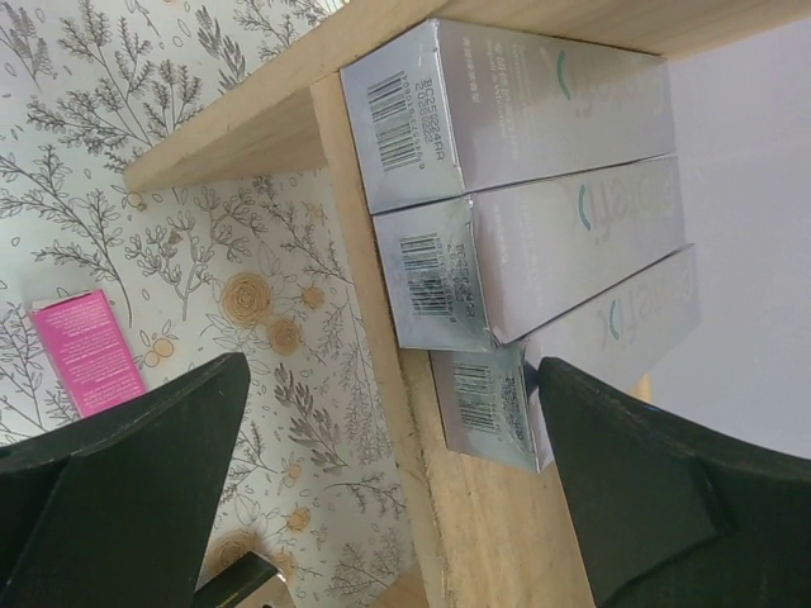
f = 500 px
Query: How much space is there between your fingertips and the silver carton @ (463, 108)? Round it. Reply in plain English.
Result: Roughly 0.08m.
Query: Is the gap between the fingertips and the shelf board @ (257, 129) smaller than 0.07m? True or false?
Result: false
